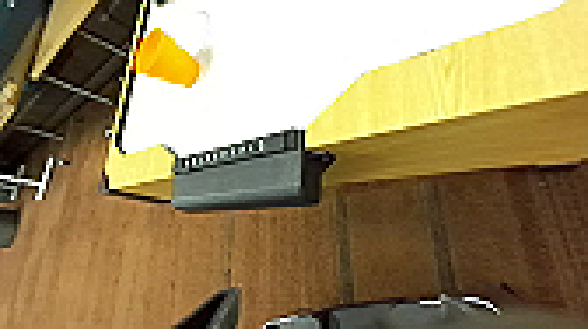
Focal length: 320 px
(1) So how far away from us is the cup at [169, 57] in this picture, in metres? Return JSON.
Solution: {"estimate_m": 0.461}
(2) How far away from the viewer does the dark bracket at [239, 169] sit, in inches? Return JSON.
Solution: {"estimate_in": 13.7}
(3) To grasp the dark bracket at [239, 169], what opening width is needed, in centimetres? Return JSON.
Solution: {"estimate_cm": 7.1}
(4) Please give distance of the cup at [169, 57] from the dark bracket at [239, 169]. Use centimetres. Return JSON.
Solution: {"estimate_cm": 23.2}
